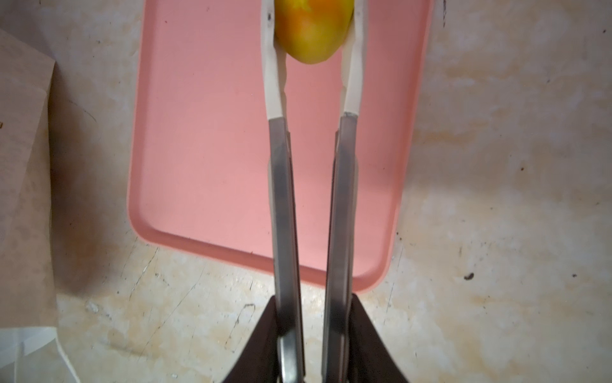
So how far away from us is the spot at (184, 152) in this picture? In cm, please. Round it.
It's about 22 cm away.
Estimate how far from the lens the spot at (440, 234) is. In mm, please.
Somewhere near 183 mm.
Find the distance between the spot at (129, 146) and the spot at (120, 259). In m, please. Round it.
Approximately 0.12 m.
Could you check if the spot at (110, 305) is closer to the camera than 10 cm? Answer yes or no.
no
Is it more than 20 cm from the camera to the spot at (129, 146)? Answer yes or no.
yes
